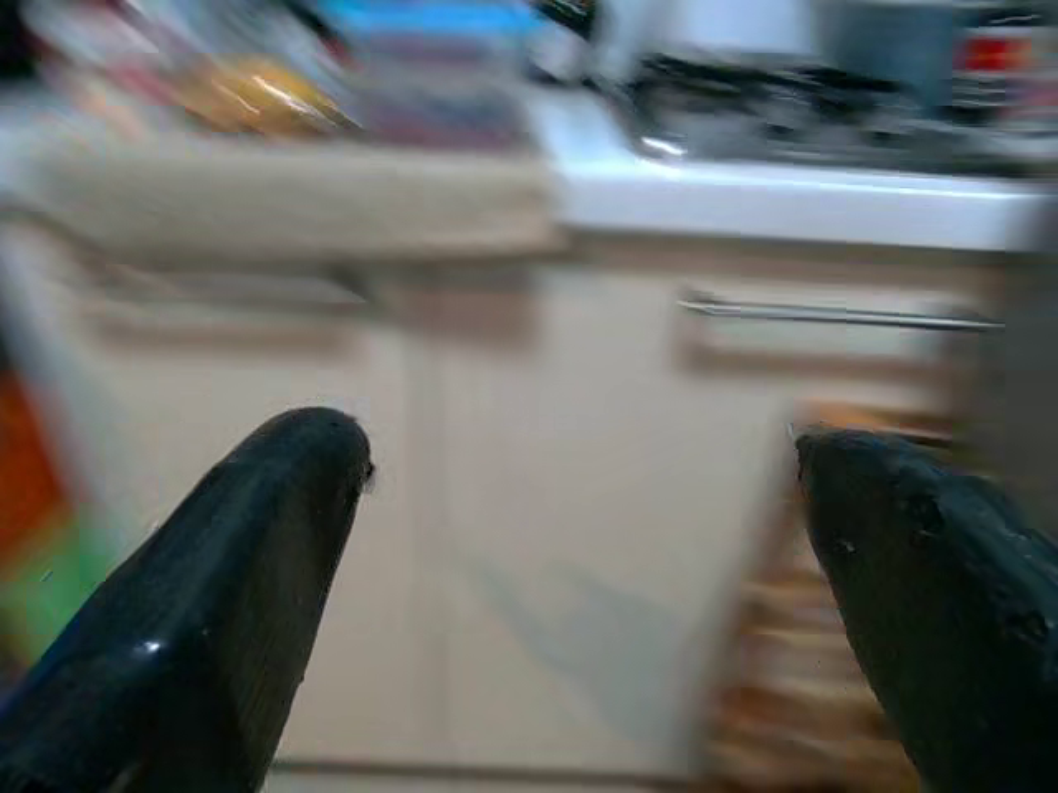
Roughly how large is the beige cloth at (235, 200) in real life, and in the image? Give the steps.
Real span ≈ 33.0 cm
Edges: (18, 192), (555, 214)
Span in the image = √((555 − 18)² + (214 − 192)²) = 537 px
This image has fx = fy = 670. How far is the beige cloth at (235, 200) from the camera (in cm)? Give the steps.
Distance from the camera = focal length × real span ÷ span in the image = 670 × 33.0 ÷ 537 = 41.2 cm
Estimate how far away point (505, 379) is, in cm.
49.6
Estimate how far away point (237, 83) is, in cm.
41.5
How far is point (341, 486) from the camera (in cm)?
9.2
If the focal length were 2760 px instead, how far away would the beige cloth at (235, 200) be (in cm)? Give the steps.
Distance from the camera = focal length × real span ÷ span in the image = 2760 × 33.0 ÷ 537 = 169.6 cm
